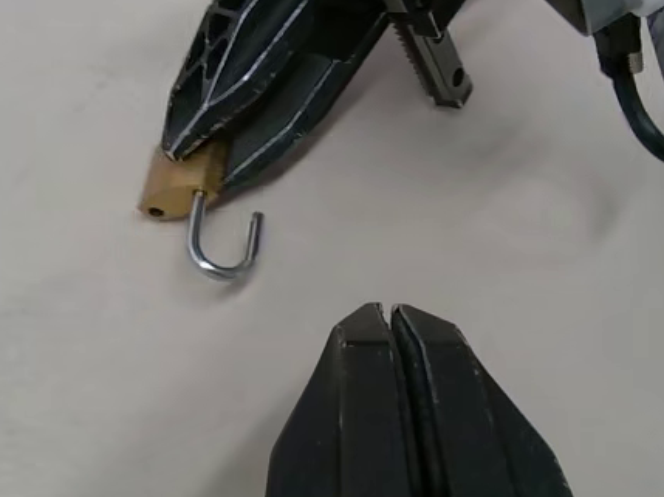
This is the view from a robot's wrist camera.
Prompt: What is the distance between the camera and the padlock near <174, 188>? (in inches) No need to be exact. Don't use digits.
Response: six inches

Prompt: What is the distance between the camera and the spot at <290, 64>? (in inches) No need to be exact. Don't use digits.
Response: six inches

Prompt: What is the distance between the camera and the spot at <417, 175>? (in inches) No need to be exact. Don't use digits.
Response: seven inches

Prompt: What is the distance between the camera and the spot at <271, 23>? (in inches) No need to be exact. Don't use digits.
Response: six inches

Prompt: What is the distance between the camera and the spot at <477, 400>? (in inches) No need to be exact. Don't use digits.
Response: three inches

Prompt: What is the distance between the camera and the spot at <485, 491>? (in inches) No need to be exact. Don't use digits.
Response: two inches

